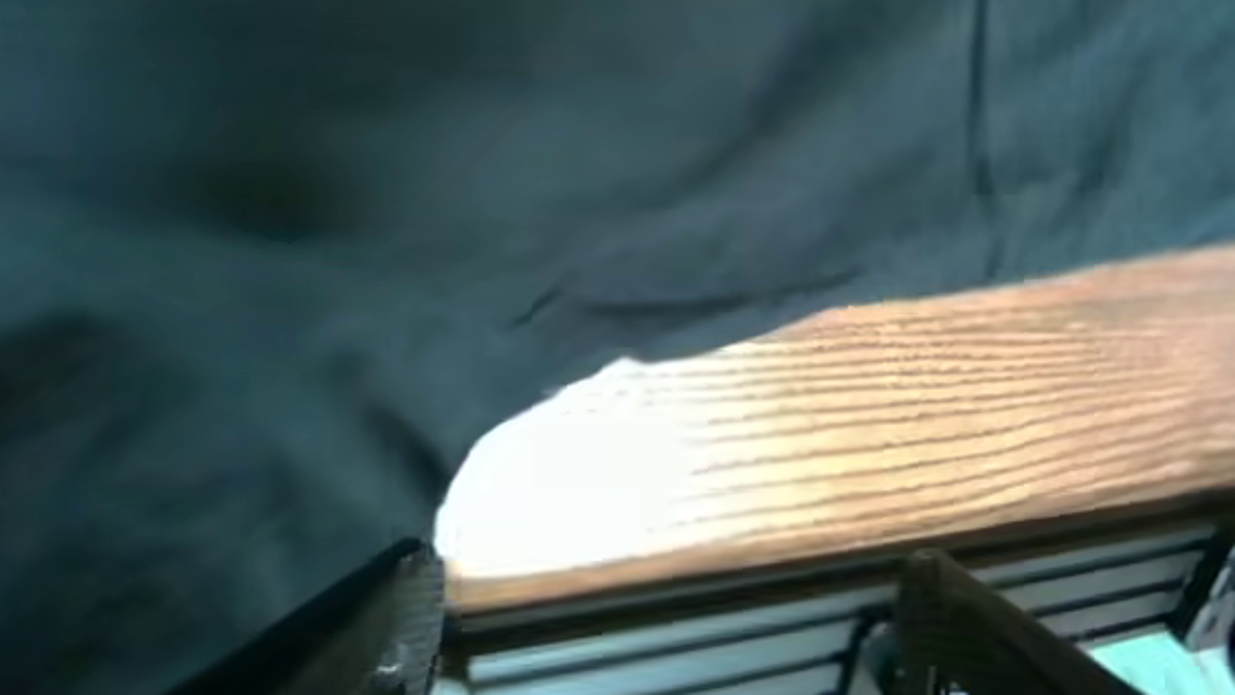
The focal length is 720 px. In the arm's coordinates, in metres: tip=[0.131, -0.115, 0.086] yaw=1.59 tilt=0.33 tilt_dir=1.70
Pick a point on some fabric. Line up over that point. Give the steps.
Fabric: pixel (401, 168)
Spot straight below the gripper: (543, 304)
Offset right in the picture ≈ -0.029 m
Offset up in the picture ≈ 0.036 m
Picture right, in the arm's axes = (cos(yaw), sin(yaw)) = (cos(1.59), sin(1.59)) = (-0.019, 1.000)
Picture up, in the arm's axes = (-sin(yaw), cos(yaw)) = (-1.000, -0.019)
Move = offset right · picture right + offset up · picture up = -0.029 · (-0.019, 1.000) + 0.036 · (-1.000, -0.019) = (-0.035, -0.030) m
Target = tip + move = (0.131, -0.115) + (-0.035, -0.030) = (0.096, -0.145) m
Length of the move = √((-0.035)² + (-0.030)²) = 0.046 m
Already lined up (within 0.02 m)? 0.046 ≥ 0.02, so no
